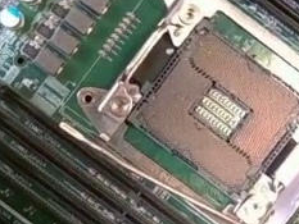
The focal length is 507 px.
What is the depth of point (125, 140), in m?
0.212
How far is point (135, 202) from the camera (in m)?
0.213
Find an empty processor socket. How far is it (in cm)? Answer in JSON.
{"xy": [224, 107], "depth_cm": 21.0}
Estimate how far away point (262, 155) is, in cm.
20.8
